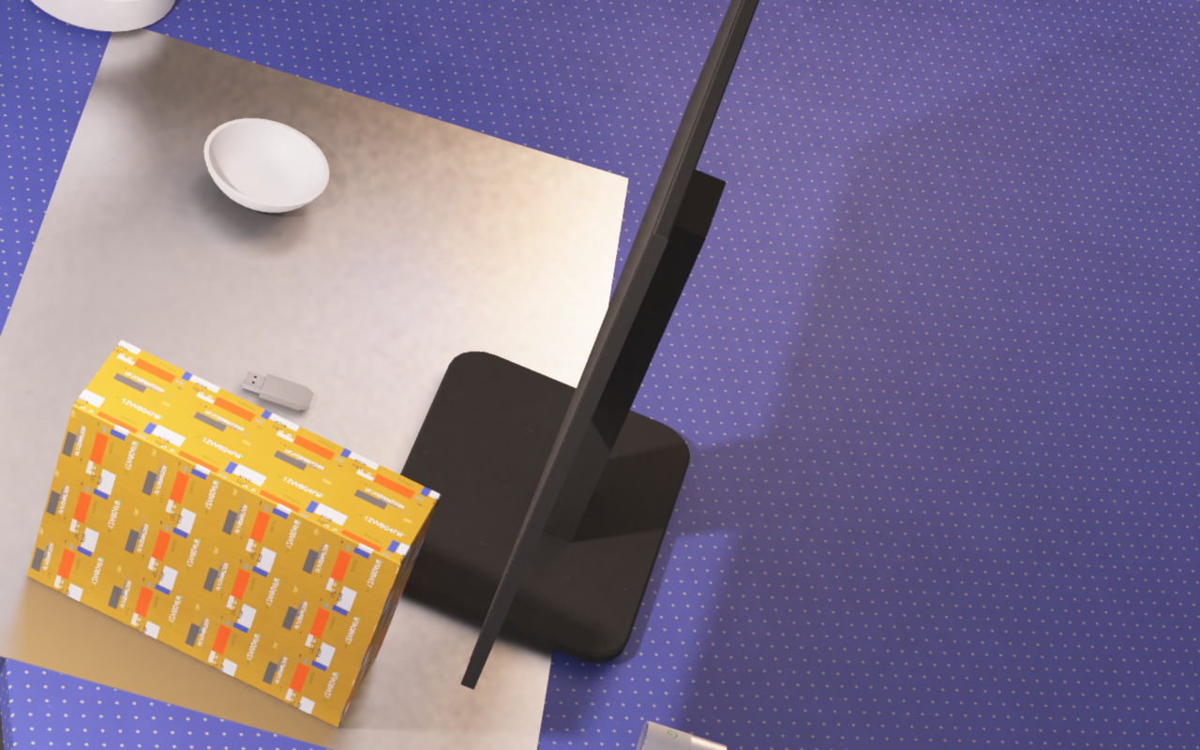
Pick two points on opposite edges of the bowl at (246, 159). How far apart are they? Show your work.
Real span ≈ 8.5 cm
Edges: (204, 145), (325, 186)
Span in pixels = √((325 − 204)² + (186 − 145)²) = 128 px
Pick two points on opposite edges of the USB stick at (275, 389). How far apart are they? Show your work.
Real span ≈ 4.4 cm
Edges: (245, 379), (310, 401)
Span in pixels = √((310 − 245)² + (401 − 379)²) = 69 px
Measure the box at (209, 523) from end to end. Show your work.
Real span ≈ 20.9 cm
Edges: (60, 451), (394, 613)
Span in pixels = √((394 − 60)² + (613 − 451)²) = 371 px
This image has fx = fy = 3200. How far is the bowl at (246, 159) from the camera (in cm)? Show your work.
Distance = focal length × real span / span in pixels = 3200 × 8.5 / 128 = 212.5 cm
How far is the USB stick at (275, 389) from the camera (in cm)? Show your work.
Distance = focal length × real span / span in pixels = 3200 × 4.4 / 69 = 204.1 cm
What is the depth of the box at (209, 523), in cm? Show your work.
Distance = focal length × real span / span in pixels = 3200 × 20.9 / 371 = 180.3 cm
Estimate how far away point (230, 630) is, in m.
1.846
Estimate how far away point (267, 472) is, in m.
1.785
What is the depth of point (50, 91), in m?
2.177
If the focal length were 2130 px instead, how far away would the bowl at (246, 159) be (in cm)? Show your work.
Distance = focal length × real span / span in pixels = 2130 × 8.5 / 128 = 141.4 cm
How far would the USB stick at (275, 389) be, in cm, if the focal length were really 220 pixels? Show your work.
Distance = focal length × real span / span in pixels = 220 × 4.4 / 69 = 14.0 cm
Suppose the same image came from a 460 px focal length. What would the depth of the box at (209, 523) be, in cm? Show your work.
Distance = focal length × real span / span in pixels = 460 × 20.9 / 371 = 25.9 cm
